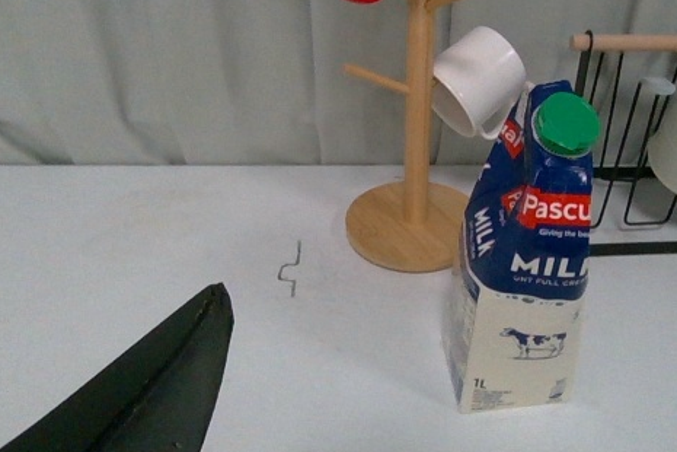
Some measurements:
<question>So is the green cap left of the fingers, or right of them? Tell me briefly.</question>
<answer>Right, no doubt.</answer>
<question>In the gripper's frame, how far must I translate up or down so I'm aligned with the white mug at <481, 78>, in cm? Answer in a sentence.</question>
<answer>Shift 9.9cm down.</answer>
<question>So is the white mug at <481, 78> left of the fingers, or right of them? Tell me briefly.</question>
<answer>Right, no doubt.</answer>
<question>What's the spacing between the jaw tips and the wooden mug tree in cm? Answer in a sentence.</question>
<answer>The fingertips are 41.9cm from the wooden mug tree.</answer>
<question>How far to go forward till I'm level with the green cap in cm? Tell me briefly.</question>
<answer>Roughly 17.0cm ahead of the tips.</answer>
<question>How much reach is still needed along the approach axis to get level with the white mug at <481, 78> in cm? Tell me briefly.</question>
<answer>The white mug at <481, 78>: 35.4cm.</answer>
